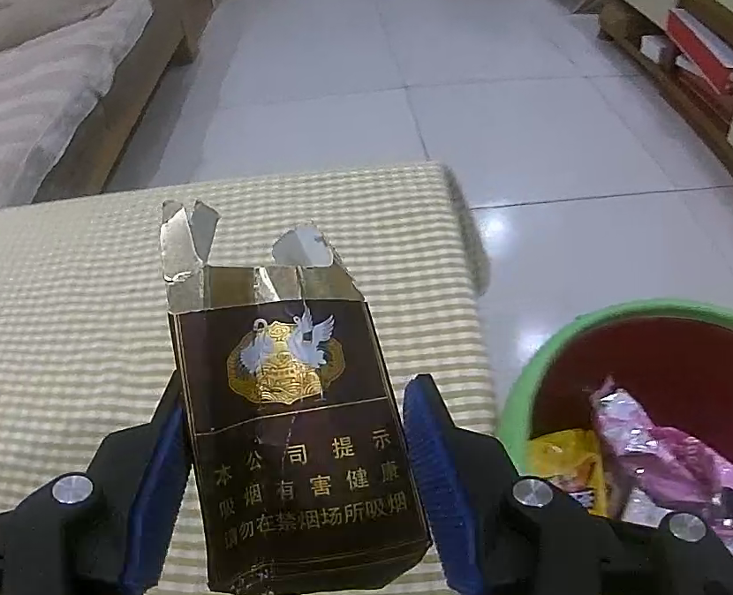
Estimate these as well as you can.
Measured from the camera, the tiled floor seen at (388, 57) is 172.9 cm away.
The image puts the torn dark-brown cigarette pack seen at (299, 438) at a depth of 11.0 cm.
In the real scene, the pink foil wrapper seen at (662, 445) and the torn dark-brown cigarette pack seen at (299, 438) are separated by 30.0 cm, point to point.
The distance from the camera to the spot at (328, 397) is 11.7 cm.
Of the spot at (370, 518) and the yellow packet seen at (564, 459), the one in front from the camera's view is the spot at (370, 518).
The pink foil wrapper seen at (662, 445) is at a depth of 31.2 cm.
